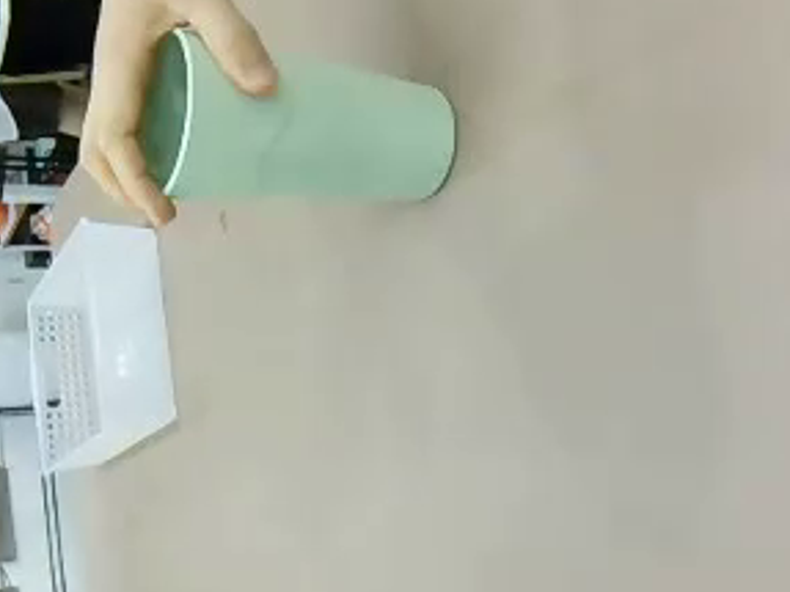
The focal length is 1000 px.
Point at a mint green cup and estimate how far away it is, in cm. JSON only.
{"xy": [317, 130], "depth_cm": 47.9}
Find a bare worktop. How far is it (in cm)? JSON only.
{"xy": [664, 276], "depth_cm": 42.1}
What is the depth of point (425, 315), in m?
0.575
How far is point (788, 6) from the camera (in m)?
0.358
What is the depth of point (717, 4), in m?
0.386
